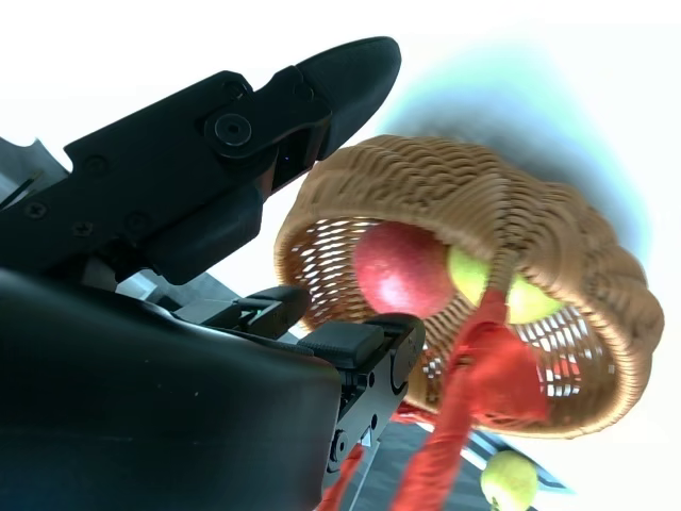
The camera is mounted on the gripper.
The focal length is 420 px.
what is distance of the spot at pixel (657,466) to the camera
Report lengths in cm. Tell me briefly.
Estimated at 36.5 cm.
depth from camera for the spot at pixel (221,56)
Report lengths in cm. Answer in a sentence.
I'd say 26.5 cm.
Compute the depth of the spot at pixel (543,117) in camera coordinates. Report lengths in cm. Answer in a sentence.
Its depth is about 19.8 cm.
